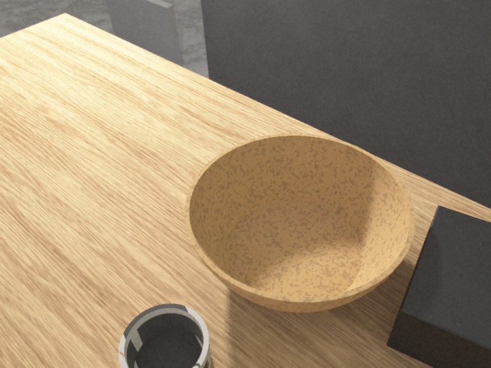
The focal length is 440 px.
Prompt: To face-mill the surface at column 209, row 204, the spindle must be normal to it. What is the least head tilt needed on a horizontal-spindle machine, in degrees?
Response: about 25 deg

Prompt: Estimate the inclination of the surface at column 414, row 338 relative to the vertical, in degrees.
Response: about 0 deg

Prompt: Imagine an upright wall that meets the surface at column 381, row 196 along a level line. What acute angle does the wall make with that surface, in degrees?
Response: about 23 deg

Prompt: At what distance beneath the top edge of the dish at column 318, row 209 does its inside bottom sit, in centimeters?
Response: about 4.6 cm

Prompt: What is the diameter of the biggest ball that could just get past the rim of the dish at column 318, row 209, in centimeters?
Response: about 13.5 cm

